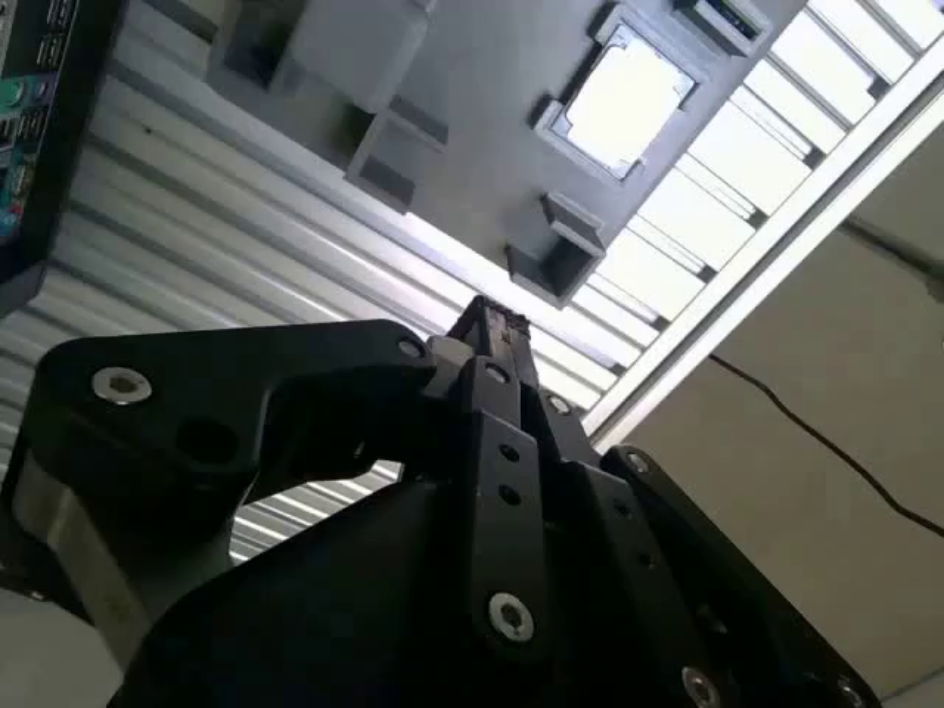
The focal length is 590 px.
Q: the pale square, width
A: 4.3 centimeters
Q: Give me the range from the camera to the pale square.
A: 27.0 centimeters
